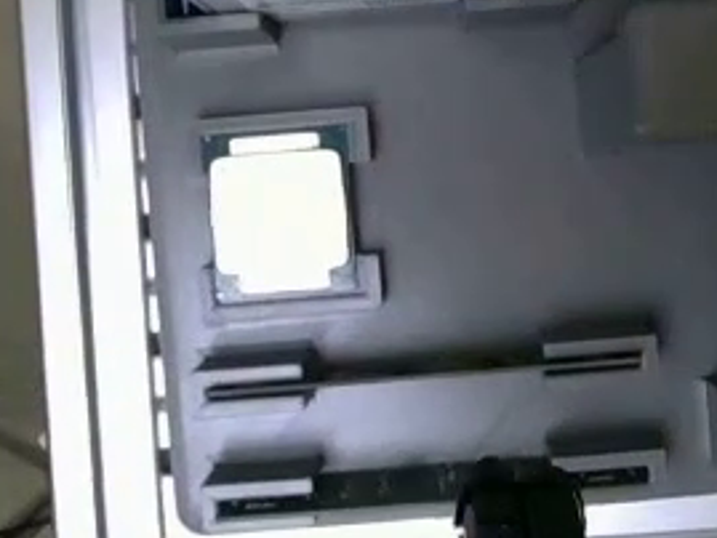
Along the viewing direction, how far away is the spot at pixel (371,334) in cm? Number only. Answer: 34.6
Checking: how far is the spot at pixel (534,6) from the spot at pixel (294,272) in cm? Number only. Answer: 11.1
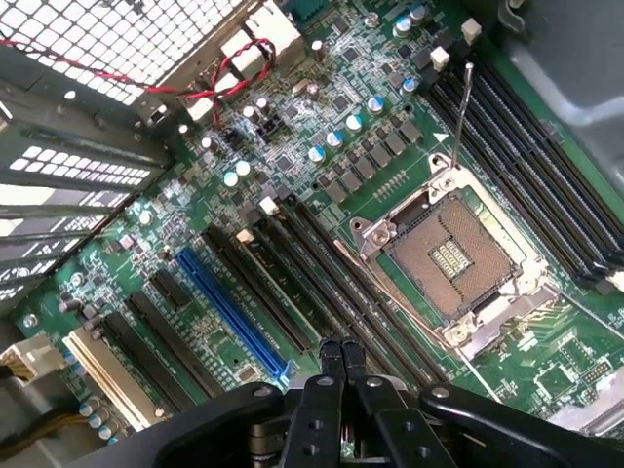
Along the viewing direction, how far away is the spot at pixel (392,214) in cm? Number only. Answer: 21.2
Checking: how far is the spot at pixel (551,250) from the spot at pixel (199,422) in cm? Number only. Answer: 20.0
